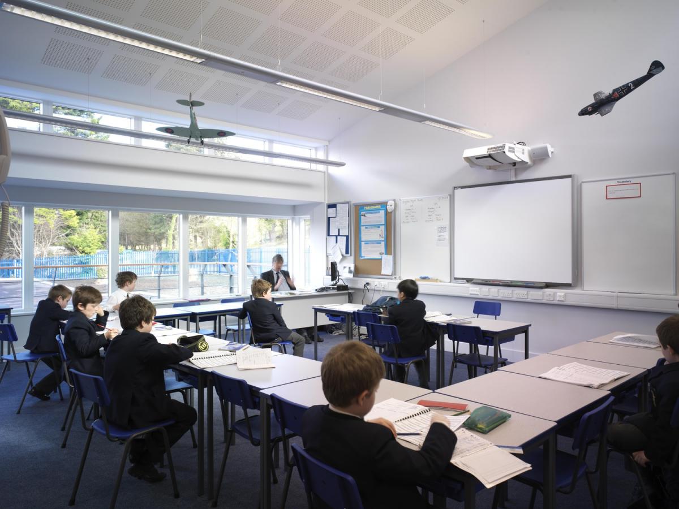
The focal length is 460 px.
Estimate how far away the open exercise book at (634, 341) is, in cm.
355.1
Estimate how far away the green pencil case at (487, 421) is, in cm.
180.6
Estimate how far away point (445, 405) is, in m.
1.99
